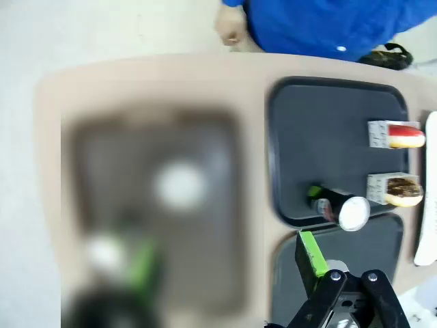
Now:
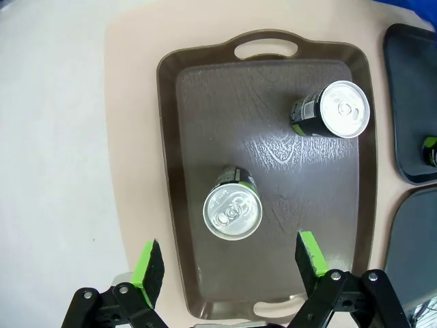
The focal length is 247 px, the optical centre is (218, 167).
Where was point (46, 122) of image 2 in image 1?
out of view
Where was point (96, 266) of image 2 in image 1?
[37, 280]
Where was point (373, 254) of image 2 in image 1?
[257, 284]
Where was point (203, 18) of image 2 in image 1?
[104, 86]
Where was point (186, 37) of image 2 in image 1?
[89, 104]
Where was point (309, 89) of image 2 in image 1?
[186, 149]
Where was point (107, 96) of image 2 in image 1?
[35, 151]
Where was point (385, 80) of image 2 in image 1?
[267, 135]
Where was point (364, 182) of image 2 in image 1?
[238, 226]
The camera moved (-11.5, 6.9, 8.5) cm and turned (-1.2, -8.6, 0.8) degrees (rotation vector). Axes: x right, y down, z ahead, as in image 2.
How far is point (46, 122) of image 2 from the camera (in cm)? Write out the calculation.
In image 1: out of view, so can't triangulate
Estimated depth ≈ 33.6 cm
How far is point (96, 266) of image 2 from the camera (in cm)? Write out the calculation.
In image 1: (37, 280)
Lens distortion: too large to triangulate
Estimated depth ≈ 36.6 cm
